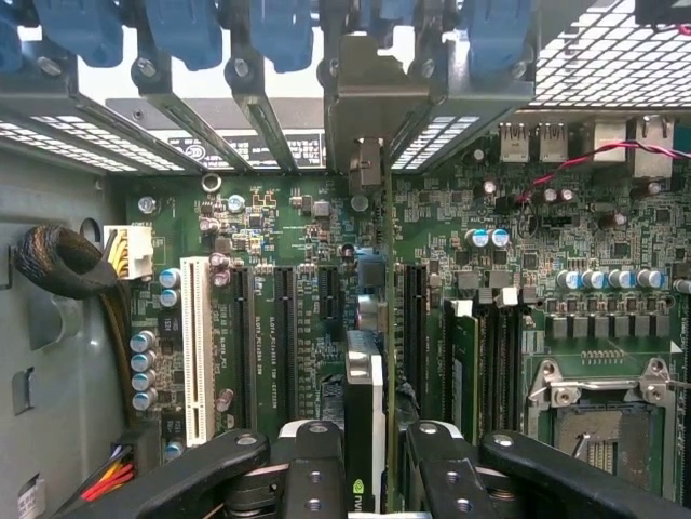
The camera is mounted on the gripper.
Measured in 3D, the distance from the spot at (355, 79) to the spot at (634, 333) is 19.3 centimetres.
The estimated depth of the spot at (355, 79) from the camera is 9.4 centimetres.
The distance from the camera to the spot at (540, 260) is 20.7 centimetres.
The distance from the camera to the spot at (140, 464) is 18.4 centimetres.
